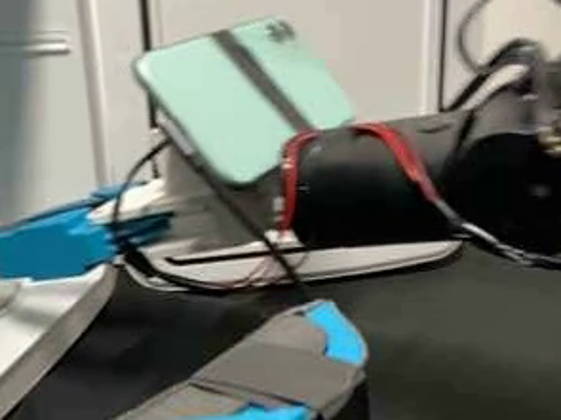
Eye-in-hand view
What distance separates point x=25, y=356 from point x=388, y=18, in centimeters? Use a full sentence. Between point x=25, y=356 and point x=388, y=18, the distance is 33 centimeters.
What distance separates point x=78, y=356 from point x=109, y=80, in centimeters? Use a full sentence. Between point x=78, y=356 and point x=109, y=80, the distance is 18 centimeters.
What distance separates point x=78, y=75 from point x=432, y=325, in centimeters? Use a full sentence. Between point x=78, y=75 and point x=432, y=325, the distance is 29 centimeters.
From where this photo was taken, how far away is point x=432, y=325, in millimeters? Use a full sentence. Relative to the camera, point x=432, y=325 sits at a depth of 569 millimeters.
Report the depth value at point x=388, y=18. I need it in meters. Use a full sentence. The distance between the lens and point x=388, y=18 is 0.60 meters.
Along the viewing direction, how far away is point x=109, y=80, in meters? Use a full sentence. From the viewpoint of this photo, point x=109, y=80 is 0.56 meters away.
